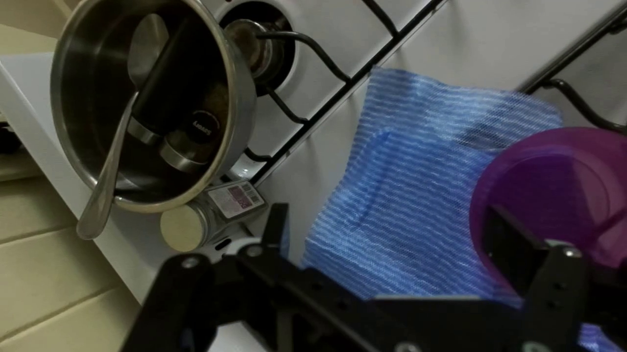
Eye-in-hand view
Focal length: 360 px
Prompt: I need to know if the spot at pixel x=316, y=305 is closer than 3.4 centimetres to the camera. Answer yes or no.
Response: no

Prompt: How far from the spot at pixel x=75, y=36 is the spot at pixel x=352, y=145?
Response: Looks like 24.9 centimetres.

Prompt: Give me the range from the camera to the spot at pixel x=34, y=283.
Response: Depth: 32.0 centimetres.

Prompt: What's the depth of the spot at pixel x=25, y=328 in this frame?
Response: I'd estimate 29.3 centimetres.

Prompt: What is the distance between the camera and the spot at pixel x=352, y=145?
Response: About 34.3 centimetres.

